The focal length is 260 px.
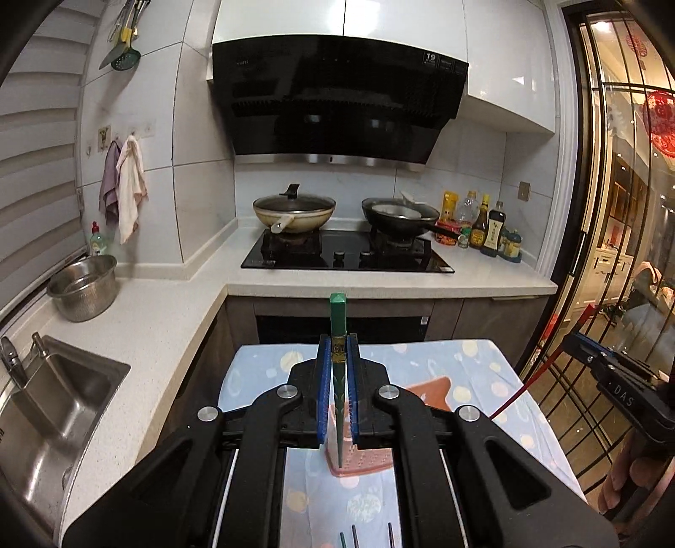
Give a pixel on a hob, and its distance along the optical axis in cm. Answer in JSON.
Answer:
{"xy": [346, 255], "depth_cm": 97.9}

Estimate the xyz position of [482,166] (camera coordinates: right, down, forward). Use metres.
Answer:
(0.806, -0.595, 1.197)

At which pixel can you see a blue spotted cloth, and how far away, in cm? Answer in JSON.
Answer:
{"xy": [477, 363], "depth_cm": 56.5}

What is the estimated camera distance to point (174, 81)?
466 millimetres

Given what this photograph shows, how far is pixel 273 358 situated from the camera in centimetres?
54.6

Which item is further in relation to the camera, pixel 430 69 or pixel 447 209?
pixel 447 209

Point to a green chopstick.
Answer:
(338, 316)

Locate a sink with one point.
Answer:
(51,401)

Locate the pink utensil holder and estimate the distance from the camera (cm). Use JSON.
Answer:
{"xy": [426, 390], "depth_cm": 35.1}

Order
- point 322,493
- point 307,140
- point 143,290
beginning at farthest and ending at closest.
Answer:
1. point 307,140
2. point 143,290
3. point 322,493

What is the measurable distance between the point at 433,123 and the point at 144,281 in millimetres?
1248

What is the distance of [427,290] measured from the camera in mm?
798

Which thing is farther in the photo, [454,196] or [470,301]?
[454,196]

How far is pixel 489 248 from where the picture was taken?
1093 millimetres

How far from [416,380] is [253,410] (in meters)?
0.535

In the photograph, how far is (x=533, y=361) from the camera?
1.017 meters

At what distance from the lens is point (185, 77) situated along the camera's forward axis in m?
0.506

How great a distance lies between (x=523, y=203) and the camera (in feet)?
3.473

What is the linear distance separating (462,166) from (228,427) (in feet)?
4.821

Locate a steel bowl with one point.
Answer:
[85, 287]

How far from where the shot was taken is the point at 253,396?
45.1cm

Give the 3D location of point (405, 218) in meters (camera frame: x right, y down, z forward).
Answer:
(0.243, -0.200, 0.900)

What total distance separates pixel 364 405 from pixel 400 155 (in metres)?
1.199
